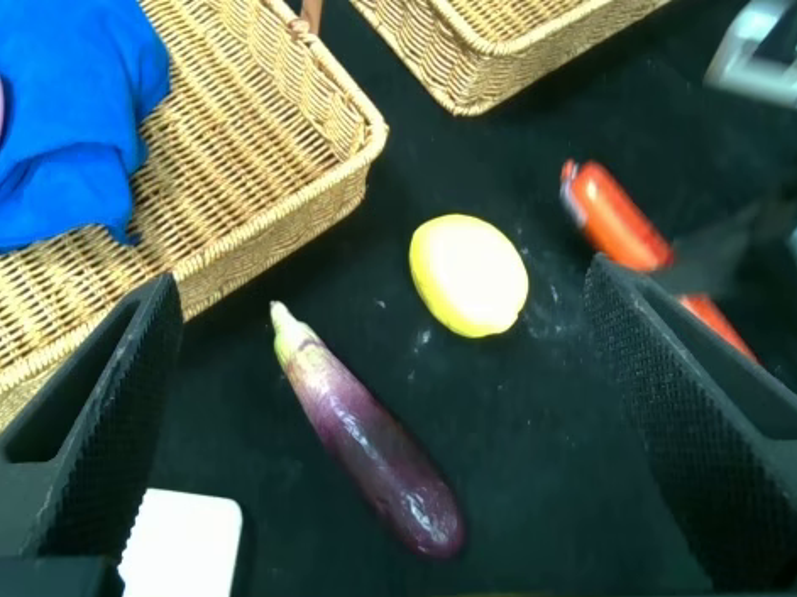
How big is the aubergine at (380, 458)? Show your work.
Actual size ≈ 16.3 cm
Edges: (273, 326), (458, 553)
Size in the image = √((458 − 273)² + (553 − 326)²) = 293 px
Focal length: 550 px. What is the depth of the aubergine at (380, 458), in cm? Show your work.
Depth = focal length × actual size / size in the image = 550 × 16.3 / 293 = 30.6 cm
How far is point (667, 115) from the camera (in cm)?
45.4
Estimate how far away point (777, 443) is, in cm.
7.4
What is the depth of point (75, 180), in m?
0.30
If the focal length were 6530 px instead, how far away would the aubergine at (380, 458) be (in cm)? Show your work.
Depth = focal length × actual size / size in the image = 6530 × 16.3 / 293 = 363.3 cm
